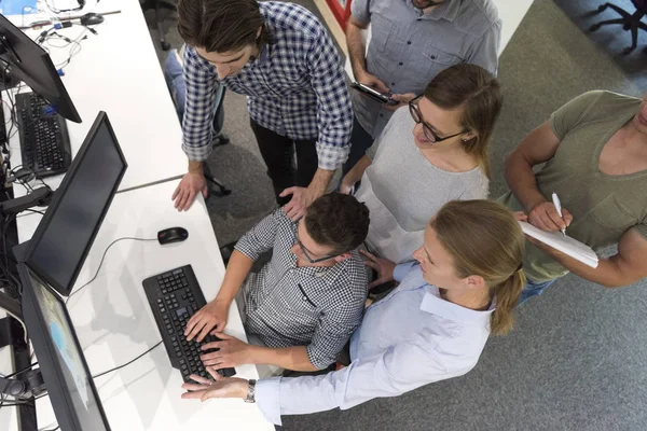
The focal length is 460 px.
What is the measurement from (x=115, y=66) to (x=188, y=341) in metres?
1.41

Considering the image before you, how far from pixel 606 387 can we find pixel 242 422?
2020 mm

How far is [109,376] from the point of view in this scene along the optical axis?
1439mm

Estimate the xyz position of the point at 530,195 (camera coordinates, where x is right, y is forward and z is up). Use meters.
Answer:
(0.71, 1.57, 0.07)

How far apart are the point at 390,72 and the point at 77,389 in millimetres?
1535

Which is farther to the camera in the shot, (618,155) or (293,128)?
(293,128)

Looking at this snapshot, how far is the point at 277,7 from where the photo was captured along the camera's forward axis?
1457mm

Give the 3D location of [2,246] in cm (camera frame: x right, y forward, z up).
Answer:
(-112, 160, -11)

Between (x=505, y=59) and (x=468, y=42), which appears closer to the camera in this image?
(x=468, y=42)

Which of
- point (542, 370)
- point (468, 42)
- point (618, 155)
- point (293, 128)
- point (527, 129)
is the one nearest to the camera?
point (618, 155)

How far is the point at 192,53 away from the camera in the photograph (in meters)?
1.47

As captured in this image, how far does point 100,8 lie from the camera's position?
2381 millimetres

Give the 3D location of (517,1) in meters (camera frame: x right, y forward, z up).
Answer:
(1.07, 2.54, 1.19)

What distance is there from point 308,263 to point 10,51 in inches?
54.5

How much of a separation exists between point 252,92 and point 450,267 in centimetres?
101

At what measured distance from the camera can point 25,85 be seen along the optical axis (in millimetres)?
2084

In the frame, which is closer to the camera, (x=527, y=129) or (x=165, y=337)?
(x=165, y=337)

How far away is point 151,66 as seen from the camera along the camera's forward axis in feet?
7.17

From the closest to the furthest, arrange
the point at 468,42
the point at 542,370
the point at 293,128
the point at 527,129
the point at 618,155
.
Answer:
the point at 618,155, the point at 468,42, the point at 293,128, the point at 542,370, the point at 527,129

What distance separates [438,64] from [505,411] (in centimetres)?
172

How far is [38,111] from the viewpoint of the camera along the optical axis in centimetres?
195

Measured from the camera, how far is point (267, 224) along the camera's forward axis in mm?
1668

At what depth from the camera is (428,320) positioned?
128 centimetres
